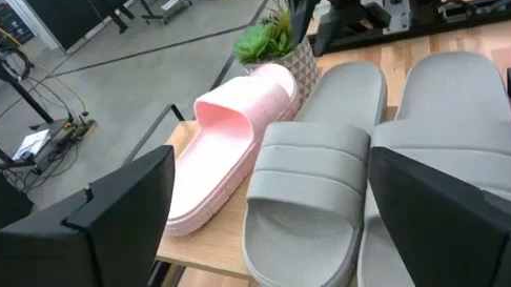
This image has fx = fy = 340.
**Approach-axis distance from fingertips to the grey slides near (269, 170), please. Report lengths in inches.**
6.1 inches

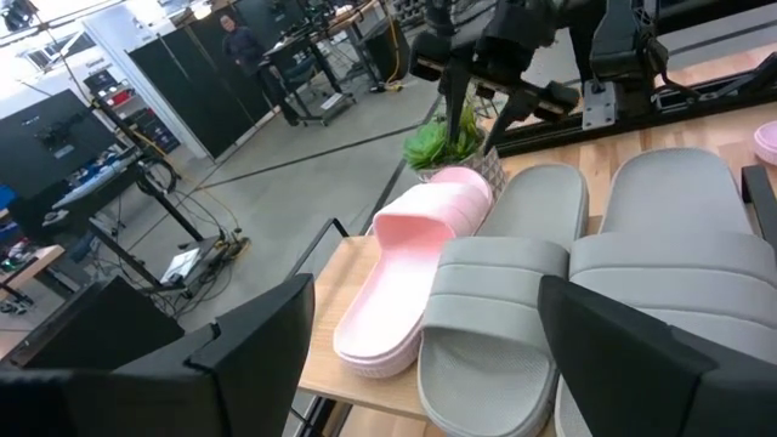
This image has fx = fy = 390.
**Approach-axis distance from fingertips to the pink slide near (419, 260), please. Report lengths in inches.**
11.3 inches

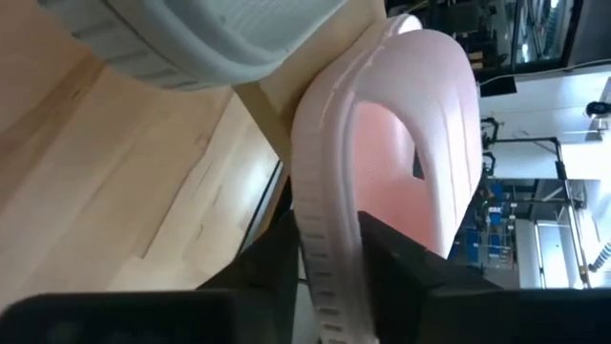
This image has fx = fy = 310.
**Approach-axis distance from fingertips to the strap near (444, 114), please. Report lengths in inches.**
0.7 inches

